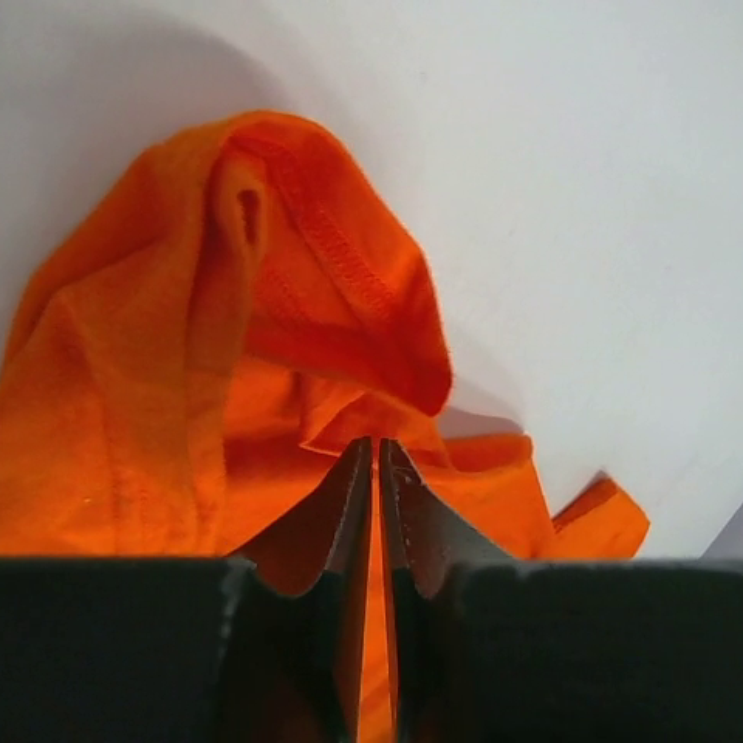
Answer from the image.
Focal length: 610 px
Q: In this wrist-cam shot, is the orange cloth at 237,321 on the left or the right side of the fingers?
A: Left.
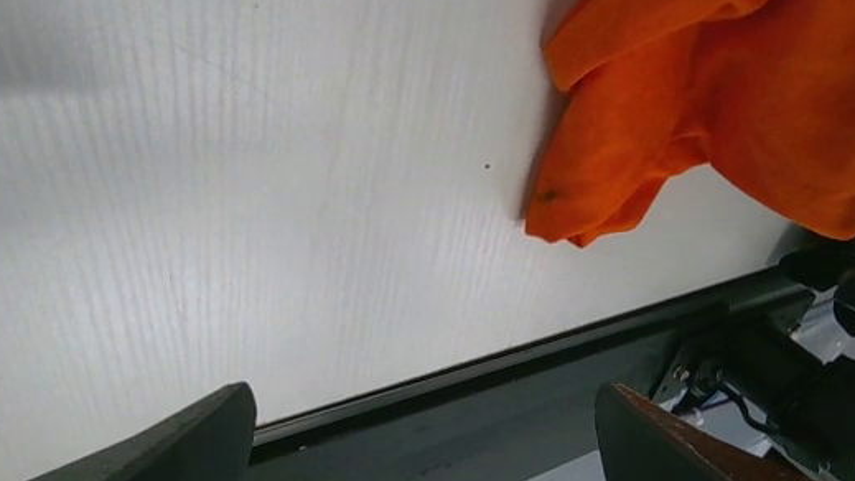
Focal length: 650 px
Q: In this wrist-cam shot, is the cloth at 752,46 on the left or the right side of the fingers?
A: Right.
